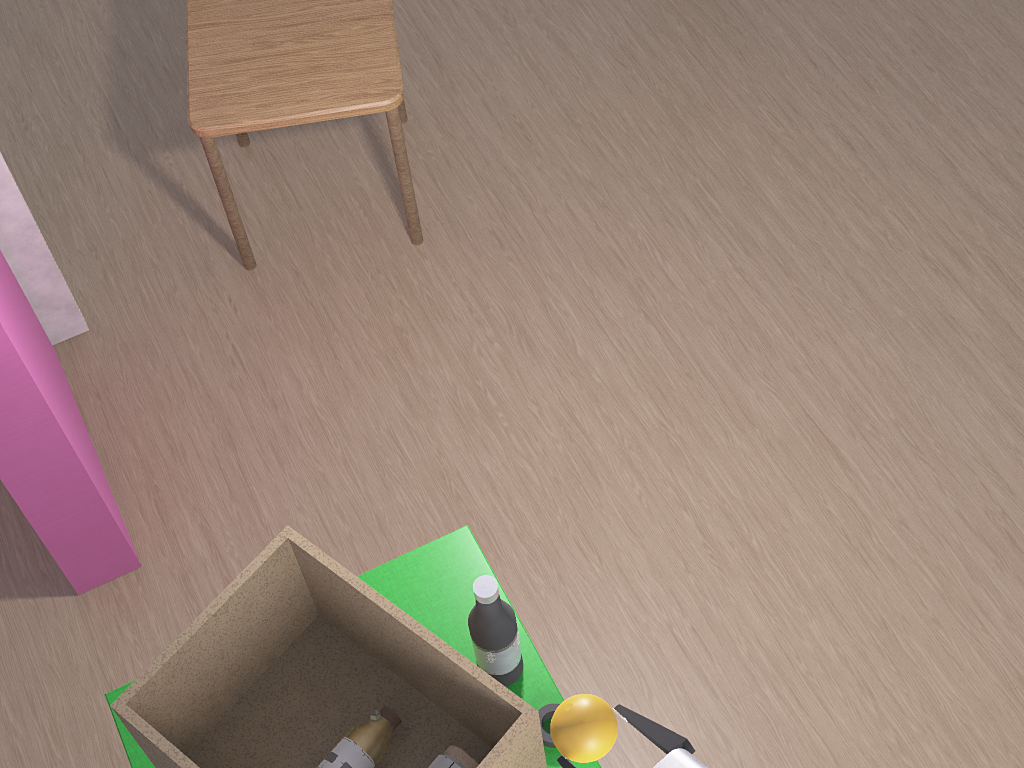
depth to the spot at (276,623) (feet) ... 6.6
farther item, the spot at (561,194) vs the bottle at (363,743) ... spot at (561,194)
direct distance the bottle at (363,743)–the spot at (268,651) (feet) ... 0.6
